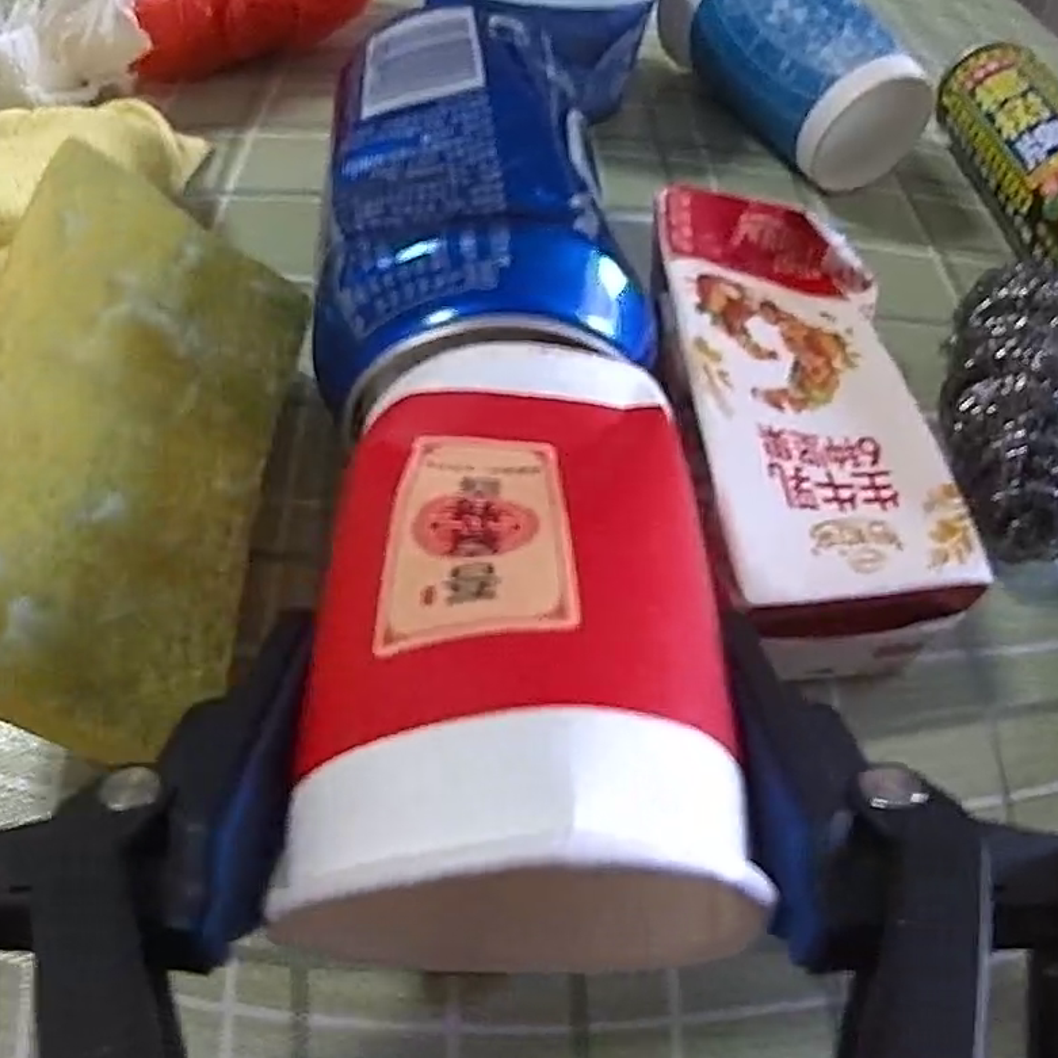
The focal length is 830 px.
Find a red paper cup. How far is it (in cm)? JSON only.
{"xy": [516, 749], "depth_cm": 7.4}
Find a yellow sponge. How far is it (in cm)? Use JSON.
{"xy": [50, 566], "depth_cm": 10.8}
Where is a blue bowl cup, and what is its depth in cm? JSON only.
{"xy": [592, 15], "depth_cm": 21.8}
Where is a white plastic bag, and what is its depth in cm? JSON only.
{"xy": [65, 46], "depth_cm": 22.4}
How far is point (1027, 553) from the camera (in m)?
0.158
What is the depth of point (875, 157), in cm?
24.6
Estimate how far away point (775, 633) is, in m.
0.130
